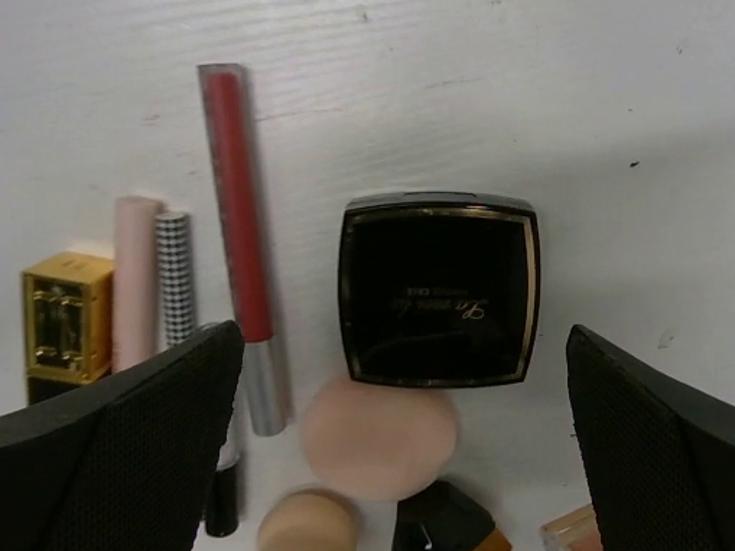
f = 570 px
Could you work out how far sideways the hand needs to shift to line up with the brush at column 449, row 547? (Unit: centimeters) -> right by 1.5 cm
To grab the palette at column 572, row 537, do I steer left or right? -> right
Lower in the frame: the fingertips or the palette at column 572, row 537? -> the palette at column 572, row 537
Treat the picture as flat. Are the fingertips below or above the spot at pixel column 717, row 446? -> above
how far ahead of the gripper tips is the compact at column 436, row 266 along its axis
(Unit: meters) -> 0.036 m
